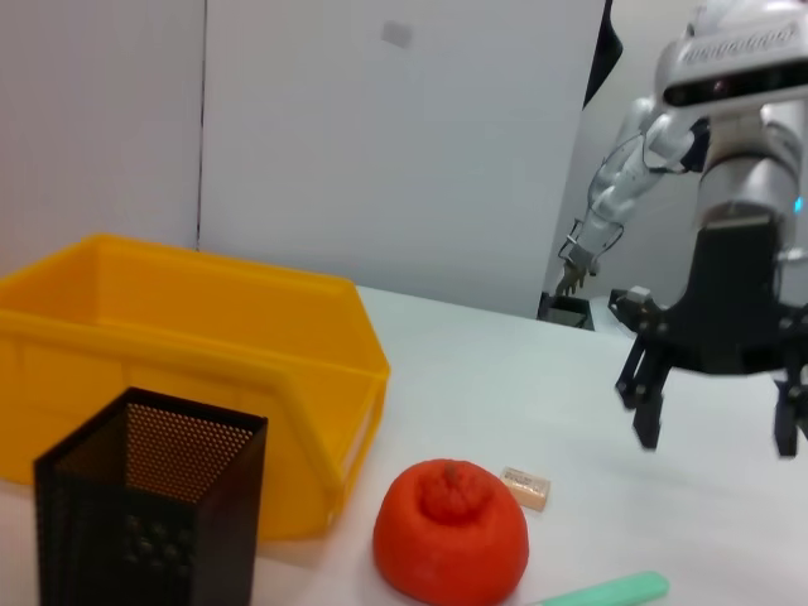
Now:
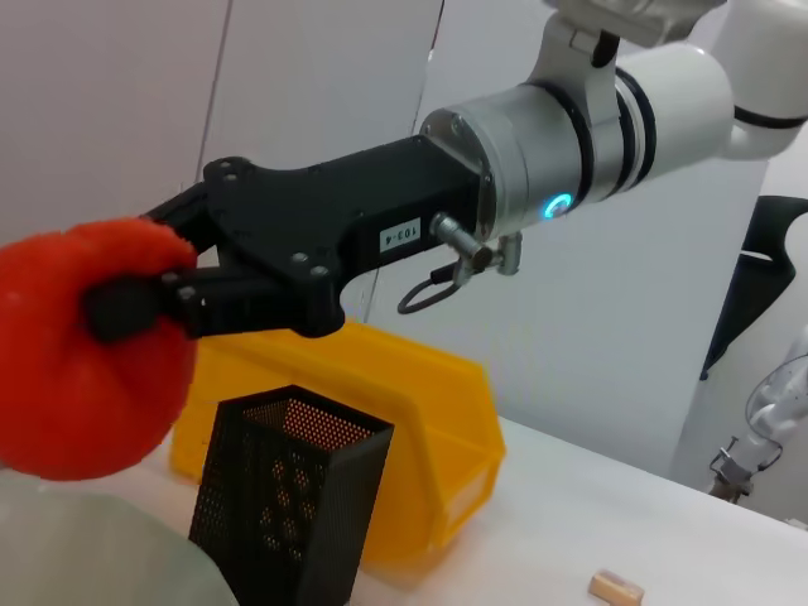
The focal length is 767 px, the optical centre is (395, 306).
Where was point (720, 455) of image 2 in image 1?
[567, 242]
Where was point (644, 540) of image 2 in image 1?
[536, 410]
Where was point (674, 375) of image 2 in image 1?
[537, 212]
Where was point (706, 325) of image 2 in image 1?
[564, 154]
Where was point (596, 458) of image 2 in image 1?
[472, 316]
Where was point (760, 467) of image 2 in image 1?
[605, 247]
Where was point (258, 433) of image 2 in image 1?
[96, 496]
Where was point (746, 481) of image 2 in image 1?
[593, 262]
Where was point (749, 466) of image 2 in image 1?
[594, 249]
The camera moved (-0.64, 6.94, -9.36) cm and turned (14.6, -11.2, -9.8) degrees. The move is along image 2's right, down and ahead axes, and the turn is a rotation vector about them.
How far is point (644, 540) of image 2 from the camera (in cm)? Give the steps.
In image 1: (536, 410)
Lens distortion: small
Without the rotation = (536, 410) rotated by (-14.6, 11.2, 9.8) degrees = (676, 674)
Shift in y = 674 - 540 = 134 px
Pixels from centre = 674 - 306 = 368 px
Depth = (focal length · move down - pixels from centre · move ahead) / shift = (767 · 6.94 - 368 · (-9.36)) / 134 = (5322.98 - (-3444.48)) / 134 = 8767.46 / 134 = 65.4 cm
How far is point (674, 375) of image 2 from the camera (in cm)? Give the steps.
In image 1: (537, 212)
Lens distortion: small
Without the rotation = (537, 212) rotated by (-14.6, 11.2, 9.8) degrees = (699, 449)
Shift in y = 449 - 375 = 74 px
Pixels from centre = 449 - 306 = 143 px
Depth = (focal length · move down - pixels from centre · move ahead) / shift = (767 · 6.94 - 143 · (-9.36)) / 74 = (5322.98 - (-1338.48)) / 74 = 6661.46 / 74 = 90.0 cm
